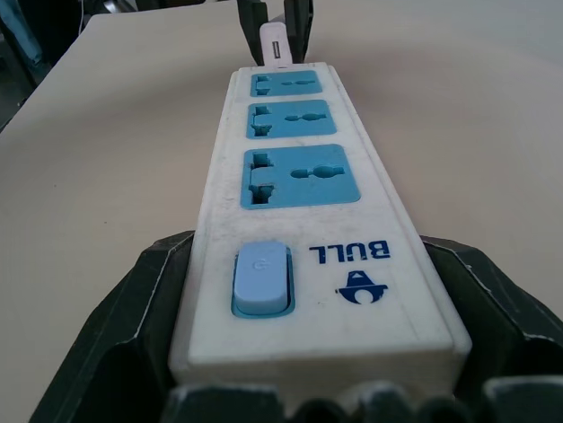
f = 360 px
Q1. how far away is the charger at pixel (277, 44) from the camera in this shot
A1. Approximately 23.4 centimeters

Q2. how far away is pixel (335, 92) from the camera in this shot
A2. Approximately 15.9 centimeters

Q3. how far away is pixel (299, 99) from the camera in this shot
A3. Approximately 15.3 centimeters

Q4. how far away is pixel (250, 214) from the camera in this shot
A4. Approximately 9.1 centimeters

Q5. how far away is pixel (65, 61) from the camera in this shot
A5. Approximately 36.7 centimeters

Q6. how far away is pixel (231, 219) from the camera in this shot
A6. Approximately 9.0 centimeters

